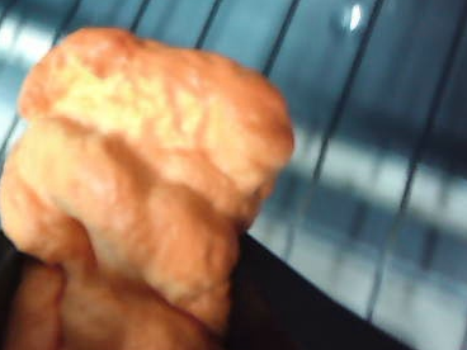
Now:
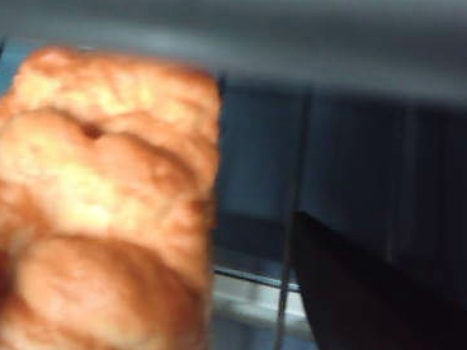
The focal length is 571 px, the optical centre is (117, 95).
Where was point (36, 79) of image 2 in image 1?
moved
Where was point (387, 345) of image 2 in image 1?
on the gripper
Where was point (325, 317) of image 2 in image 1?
on the gripper
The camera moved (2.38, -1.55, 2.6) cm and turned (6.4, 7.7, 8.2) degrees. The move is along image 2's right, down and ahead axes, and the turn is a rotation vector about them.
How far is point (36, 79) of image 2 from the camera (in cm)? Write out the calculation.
Same point in image 1: it moved, so can't triangulate
Depth ~ 12.0 cm
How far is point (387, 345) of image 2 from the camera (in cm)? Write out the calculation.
Same point in image 1: it moves with the camera, so can't triangulate
Depth ~ 8.5 cm
